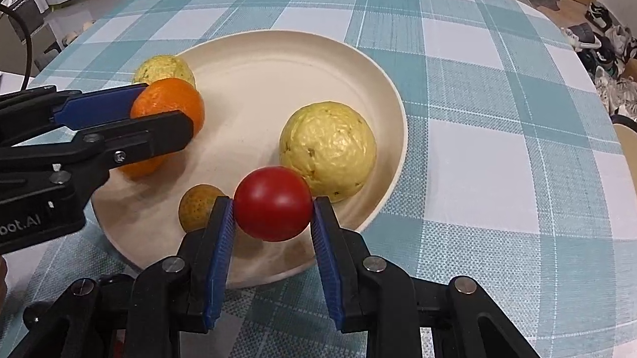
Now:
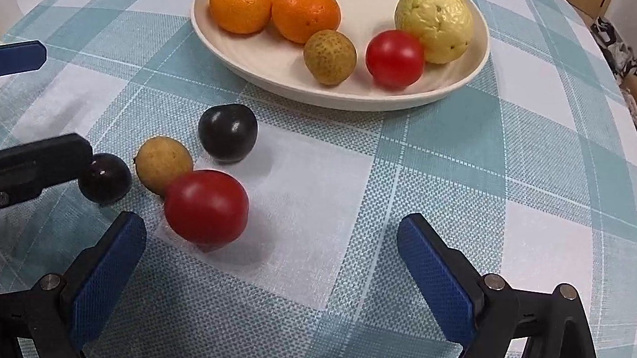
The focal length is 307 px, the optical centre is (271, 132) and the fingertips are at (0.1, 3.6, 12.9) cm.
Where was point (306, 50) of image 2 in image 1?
[178, 209]
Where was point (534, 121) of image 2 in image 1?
[471, 242]
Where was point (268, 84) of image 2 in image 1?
[134, 258]
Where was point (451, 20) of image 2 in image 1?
[327, 166]
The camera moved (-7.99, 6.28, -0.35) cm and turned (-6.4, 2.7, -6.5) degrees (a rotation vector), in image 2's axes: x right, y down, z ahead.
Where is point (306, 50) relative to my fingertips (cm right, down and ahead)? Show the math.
Same point in image 1: (178, 209)
Lens distortion: small
Corrected for the turn = (178, 209) rotated by (6.4, -2.7, 6.5) degrees = (158, 163)
Shift in x = 158 - 306 = -148 px
Pixels from centre = 158 - 271 = -113 px
Depth = (focal length × move right - pixels from centre × move ahead) / shift = (307 × (-7.99) - (-113) × (-0.35)) / (-148) = (-2452.93 - 39.55) / (-148) = -2492.48 / (-148) = 16.8 cm
Right of the camera = (x - centre x) × depth / focal length = (306 - 271) × 16.8 / 307 = 1.9 cm
Down from the camera = (y - centre y) × depth / focal length = (50 - 132) × 16.8 / 307 = -4.5 cm
Offset = (right, down, depth) - fingertips = (1.9, -4.5, 16.8) - (0.1, 3.6, 12.9) = (1.8, -8.1, 3.9) cm
Between the fingers? no
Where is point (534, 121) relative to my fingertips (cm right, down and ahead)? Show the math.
Same point in image 1: (471, 242)
Lens distortion: too large to triangulate
Depth ≈ 14.8 cm
Right of the camera ≈ 17.6 cm
Down from the camera ≈ -0.7 cm
Offset = (right, down, depth) - fingertips = (17.6, -0.7, 14.8) - (0.1, 3.6, 12.9) = (17.5, -4.3, 1.9) cm
Between the fingers? no
